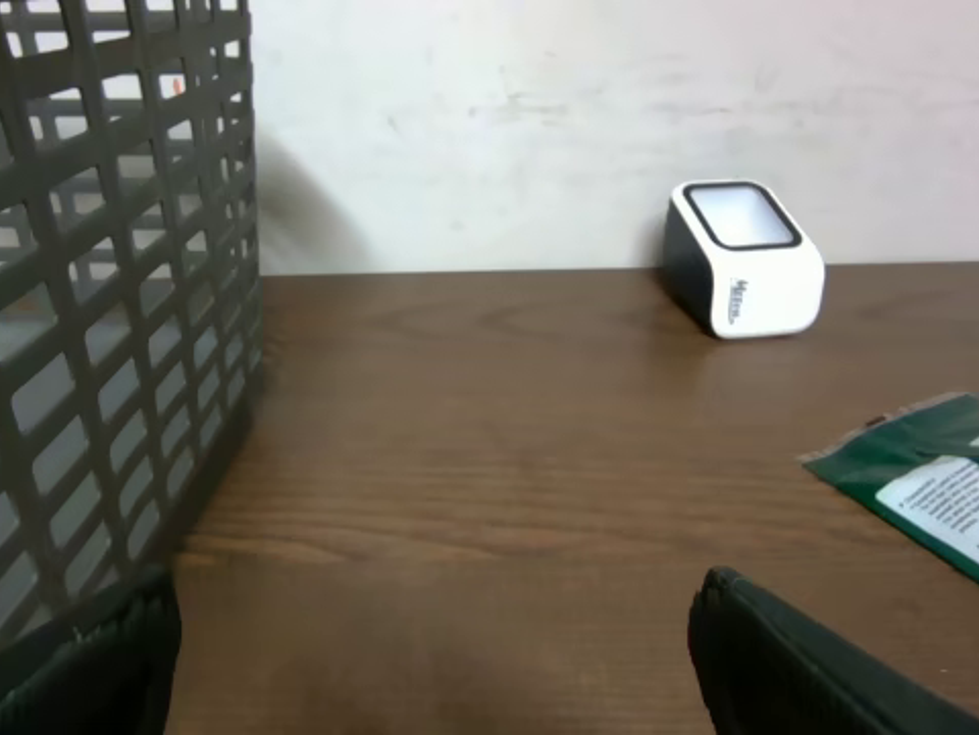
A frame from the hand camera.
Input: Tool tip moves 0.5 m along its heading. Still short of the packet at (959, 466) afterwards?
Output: No
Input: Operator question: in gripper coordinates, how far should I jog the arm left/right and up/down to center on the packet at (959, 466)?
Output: It's 27.1 cm to the right and 12.0 cm down.
